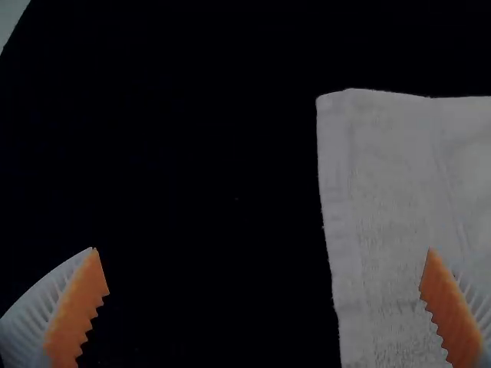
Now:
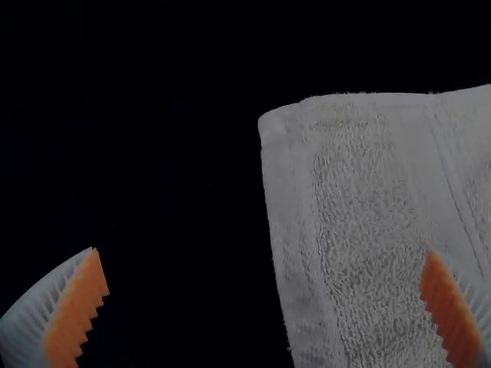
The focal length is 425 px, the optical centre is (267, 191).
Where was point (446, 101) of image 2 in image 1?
[440, 104]
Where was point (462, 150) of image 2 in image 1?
[447, 134]
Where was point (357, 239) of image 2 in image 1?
[372, 174]
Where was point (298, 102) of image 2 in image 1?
[342, 90]
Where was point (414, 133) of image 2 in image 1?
[415, 120]
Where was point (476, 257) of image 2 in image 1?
[450, 199]
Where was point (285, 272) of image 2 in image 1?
[326, 186]
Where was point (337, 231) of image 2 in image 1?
[360, 168]
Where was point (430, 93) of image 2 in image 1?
[428, 97]
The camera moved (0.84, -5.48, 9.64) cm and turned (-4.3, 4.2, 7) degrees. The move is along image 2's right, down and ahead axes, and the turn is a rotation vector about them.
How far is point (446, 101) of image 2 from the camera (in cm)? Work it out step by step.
Same point in image 1: (440, 104)
Lens distortion: too large to triangulate
Estimated depth ≈ 18.7 cm
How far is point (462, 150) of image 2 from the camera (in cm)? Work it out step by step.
Same point in image 1: (447, 134)
Lens distortion: too large to triangulate
Estimated depth ≈ 17.6 cm
